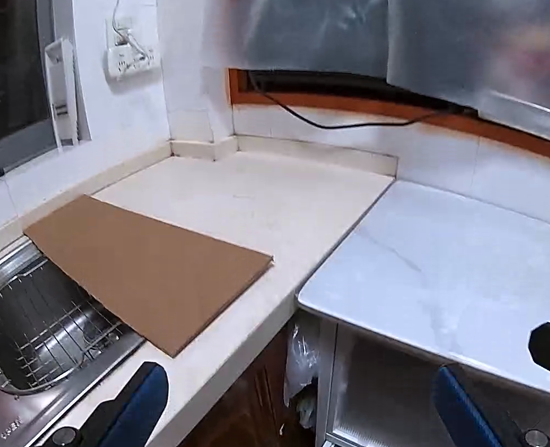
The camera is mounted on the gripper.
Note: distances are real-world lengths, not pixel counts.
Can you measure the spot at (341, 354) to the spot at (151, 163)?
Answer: About 63.4 cm.
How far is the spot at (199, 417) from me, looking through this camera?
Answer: About 25.3 cm.
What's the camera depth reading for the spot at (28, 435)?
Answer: About 19.2 cm.
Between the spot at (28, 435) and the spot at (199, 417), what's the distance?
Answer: About 16.5 cm.
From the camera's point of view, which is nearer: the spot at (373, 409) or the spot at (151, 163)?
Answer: The spot at (373, 409).
